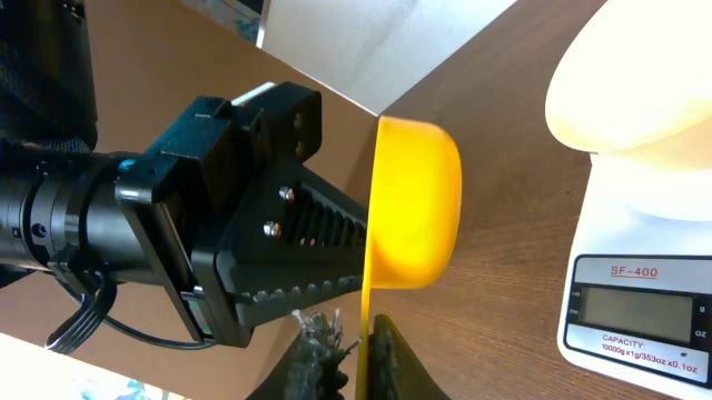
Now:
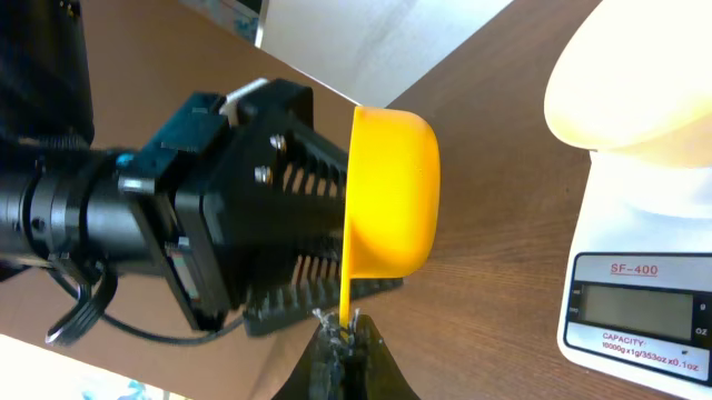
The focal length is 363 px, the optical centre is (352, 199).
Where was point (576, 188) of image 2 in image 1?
[577, 190]
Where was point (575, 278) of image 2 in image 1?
[575, 280]
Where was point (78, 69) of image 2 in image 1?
[82, 69]
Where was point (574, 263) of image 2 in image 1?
[574, 265]
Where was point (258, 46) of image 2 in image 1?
[259, 46]
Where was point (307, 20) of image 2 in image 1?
[309, 21]
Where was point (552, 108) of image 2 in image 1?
[553, 111]
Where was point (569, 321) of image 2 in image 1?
[569, 323]
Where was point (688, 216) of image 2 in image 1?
[688, 218]
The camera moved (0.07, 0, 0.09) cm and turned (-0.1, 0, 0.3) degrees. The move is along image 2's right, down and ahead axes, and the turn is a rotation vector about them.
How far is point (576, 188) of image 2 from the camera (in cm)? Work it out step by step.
Match in image 1: (577, 190)
Lens distortion: small
Corrected for the turn = (577, 190) rotated by (0.1, 0, -0.3) degrees = (577, 188)
Parallax in x = 577 − 576 = 1 px, too small to triangulate
Estimated depth ≈ 27.2 cm
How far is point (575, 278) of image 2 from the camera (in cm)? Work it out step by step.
Match in image 1: (575, 280)
Lens distortion: small
Corrected for the turn = (575, 280) rotated by (0.1, 0, -0.3) degrees = (575, 278)
Parallax in x = 575 − 575 = 0 px, too small to triangulate
Estimated depth ≈ 21.4 cm
